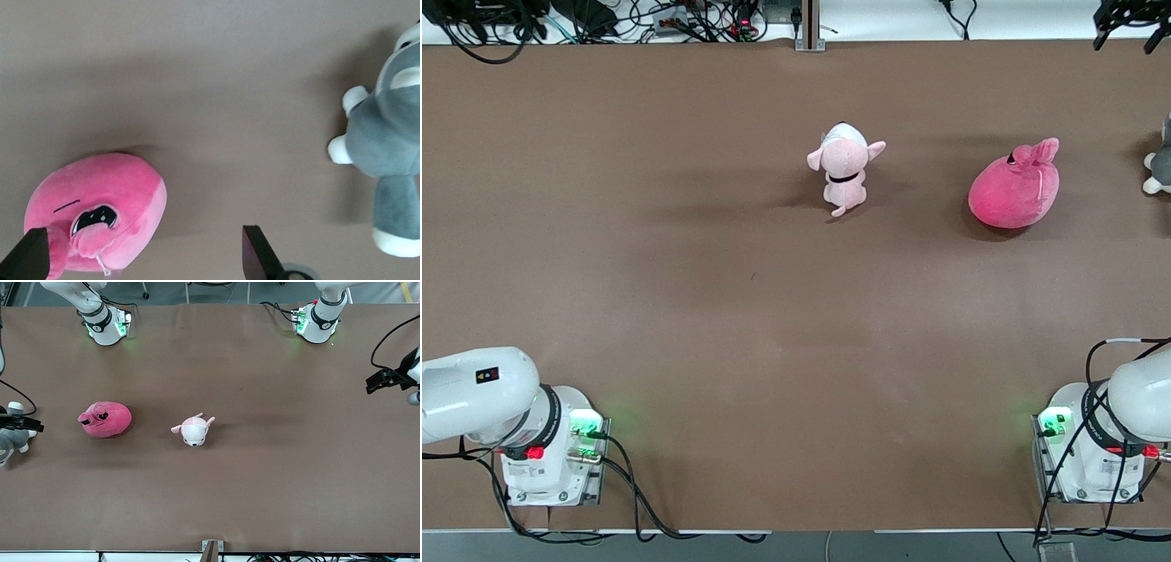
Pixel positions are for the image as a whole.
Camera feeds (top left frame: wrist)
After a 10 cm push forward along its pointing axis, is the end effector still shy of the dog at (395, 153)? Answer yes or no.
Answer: yes
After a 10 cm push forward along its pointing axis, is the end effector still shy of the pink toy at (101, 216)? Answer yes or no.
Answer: yes
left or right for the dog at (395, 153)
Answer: right
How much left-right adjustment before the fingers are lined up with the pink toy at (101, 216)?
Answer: 54 mm to the left
